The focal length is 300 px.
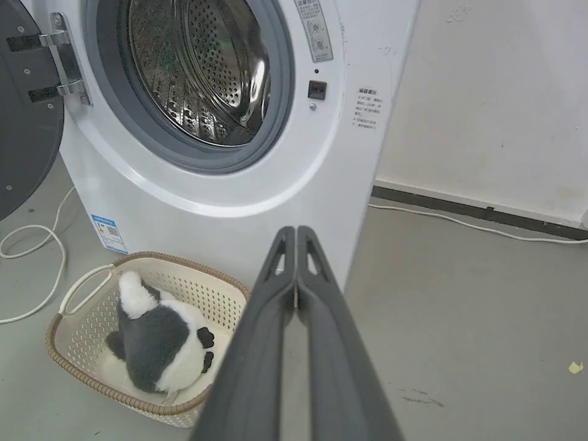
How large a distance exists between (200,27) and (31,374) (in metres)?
0.791

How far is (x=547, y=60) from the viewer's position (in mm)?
687

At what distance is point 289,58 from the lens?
0.373 meters

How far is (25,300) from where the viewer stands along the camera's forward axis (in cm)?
66.2

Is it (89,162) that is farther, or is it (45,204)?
(45,204)

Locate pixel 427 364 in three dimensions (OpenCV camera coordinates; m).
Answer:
(0.271, 0.292, 0.612)

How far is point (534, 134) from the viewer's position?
2.592ft

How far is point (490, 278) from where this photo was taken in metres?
0.792

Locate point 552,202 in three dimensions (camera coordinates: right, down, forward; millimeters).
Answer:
(767, -54, 881)

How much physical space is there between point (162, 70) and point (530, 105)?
34.71 inches

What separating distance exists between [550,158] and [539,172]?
0.046 metres

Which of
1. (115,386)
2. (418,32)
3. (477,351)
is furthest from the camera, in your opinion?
(418,32)

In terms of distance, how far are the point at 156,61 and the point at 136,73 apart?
0.069 m

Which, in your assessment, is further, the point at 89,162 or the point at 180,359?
the point at 89,162

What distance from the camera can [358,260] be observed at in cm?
82.4

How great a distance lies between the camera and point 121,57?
0.497 m

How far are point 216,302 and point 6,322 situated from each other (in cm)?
47.1

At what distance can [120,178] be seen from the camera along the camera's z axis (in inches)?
22.61

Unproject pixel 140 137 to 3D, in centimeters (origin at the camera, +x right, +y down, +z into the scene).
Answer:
(-27.2, -14.7, 52.5)

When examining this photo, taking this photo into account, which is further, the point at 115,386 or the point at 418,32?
the point at 418,32

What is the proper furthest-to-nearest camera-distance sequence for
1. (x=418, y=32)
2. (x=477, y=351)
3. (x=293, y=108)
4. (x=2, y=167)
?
(x=418, y=32), (x=477, y=351), (x=2, y=167), (x=293, y=108)

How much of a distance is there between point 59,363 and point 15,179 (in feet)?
1.002

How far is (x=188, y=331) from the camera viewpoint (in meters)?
0.503
